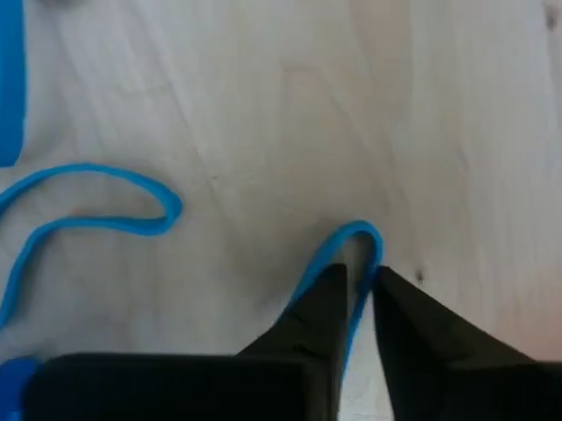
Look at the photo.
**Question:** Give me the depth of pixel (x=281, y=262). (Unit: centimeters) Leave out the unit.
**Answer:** 10.1

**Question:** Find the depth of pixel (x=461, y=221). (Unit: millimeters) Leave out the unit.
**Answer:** 100

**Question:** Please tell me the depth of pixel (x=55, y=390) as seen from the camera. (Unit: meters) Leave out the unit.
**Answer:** 0.039

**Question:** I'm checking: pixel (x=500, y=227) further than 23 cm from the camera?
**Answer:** No

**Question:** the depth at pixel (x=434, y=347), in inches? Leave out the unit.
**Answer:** 2.4

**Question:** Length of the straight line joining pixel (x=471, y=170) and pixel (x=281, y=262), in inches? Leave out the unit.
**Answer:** 2.2

